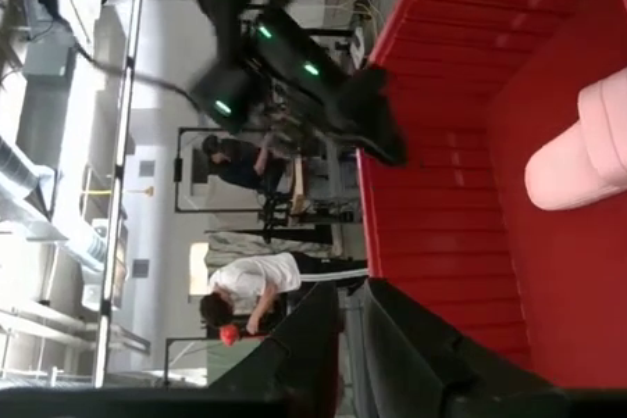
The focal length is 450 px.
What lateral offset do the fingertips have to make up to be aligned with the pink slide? Right 10.0 inches.
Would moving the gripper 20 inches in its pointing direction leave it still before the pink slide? No.
